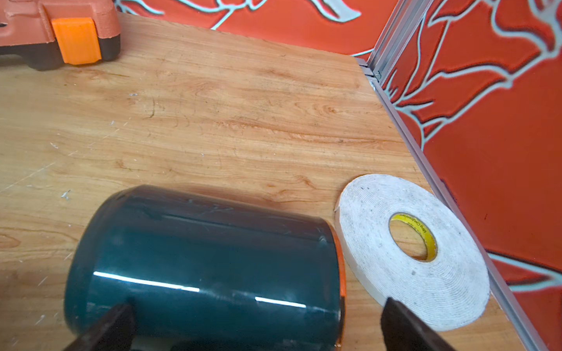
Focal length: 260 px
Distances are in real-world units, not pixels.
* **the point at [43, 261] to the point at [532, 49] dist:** 45.6 centimeters
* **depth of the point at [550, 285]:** 27.0 centimeters
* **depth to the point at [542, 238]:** 27.6 centimeters
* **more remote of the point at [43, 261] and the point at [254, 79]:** the point at [254, 79]
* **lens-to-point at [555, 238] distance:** 26.7 centimeters
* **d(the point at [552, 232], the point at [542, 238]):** 1.1 centimeters
